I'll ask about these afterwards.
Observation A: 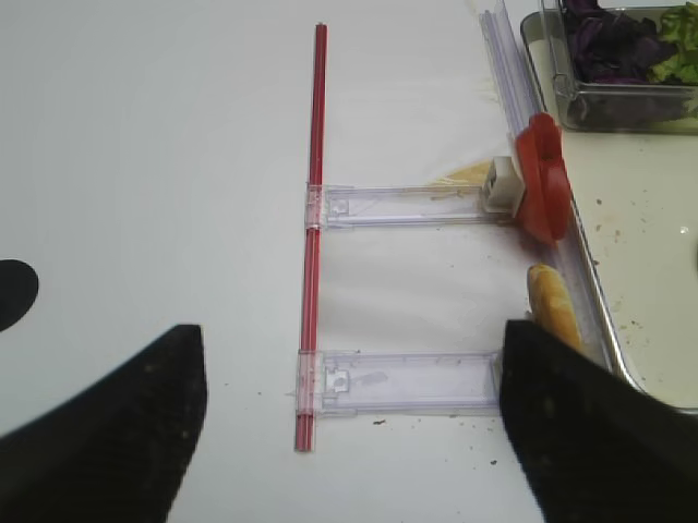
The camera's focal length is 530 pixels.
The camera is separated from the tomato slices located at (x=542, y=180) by thirty-four centimetres.
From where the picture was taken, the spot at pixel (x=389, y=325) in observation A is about thirty-five centimetres away.
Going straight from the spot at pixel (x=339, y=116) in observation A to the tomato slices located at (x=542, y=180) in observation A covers nineteen centimetres.
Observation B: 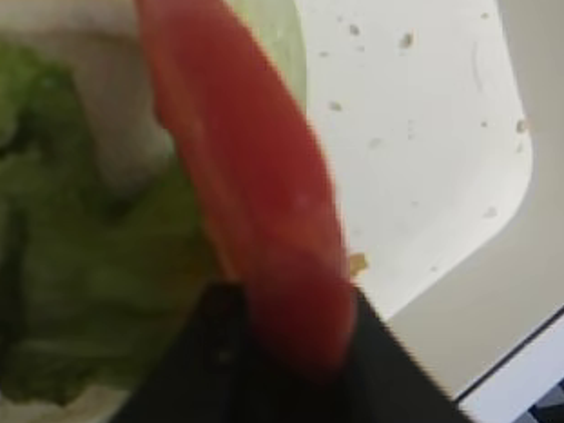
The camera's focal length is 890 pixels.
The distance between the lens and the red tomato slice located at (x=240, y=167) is ten centimetres.
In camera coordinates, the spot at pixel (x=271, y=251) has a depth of ten centimetres.
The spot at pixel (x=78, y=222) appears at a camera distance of fourteen centimetres.
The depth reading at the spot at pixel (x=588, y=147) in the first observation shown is forty-three centimetres.
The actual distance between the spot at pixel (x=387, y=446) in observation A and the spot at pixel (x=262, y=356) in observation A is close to ten centimetres.
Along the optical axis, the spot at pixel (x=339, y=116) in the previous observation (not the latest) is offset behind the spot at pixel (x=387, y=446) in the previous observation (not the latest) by fifteen centimetres.
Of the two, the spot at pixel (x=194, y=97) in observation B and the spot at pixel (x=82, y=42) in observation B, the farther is the spot at pixel (x=82, y=42) in observation B.
